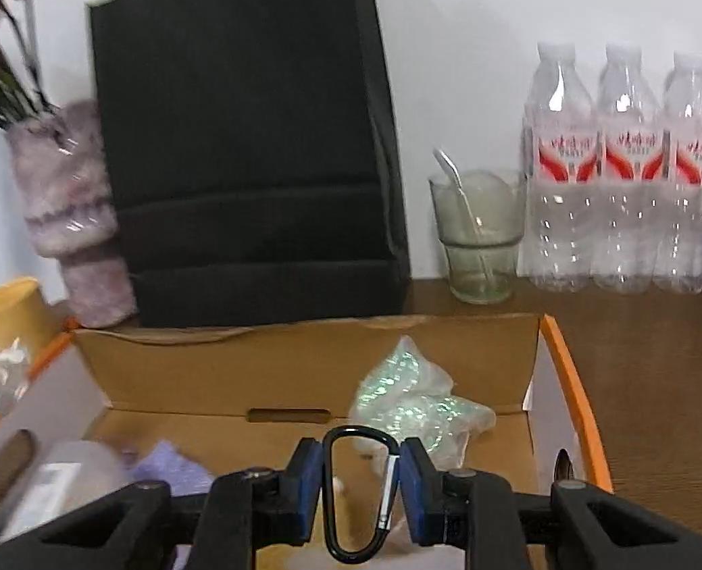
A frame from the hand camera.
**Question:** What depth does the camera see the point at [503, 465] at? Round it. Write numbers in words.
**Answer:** Twenty-six centimetres.

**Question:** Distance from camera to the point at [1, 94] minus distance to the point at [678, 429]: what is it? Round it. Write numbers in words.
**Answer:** Fourteen centimetres.

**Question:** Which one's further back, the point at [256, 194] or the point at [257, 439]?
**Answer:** The point at [256, 194].

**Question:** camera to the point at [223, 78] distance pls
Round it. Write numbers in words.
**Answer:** Thirty-seven centimetres.

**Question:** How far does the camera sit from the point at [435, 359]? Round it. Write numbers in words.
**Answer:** Twenty-nine centimetres.

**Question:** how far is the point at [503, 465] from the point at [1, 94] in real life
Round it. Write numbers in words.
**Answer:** Fifty-five centimetres.

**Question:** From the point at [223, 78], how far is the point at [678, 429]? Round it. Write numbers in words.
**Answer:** Forty-one centimetres.

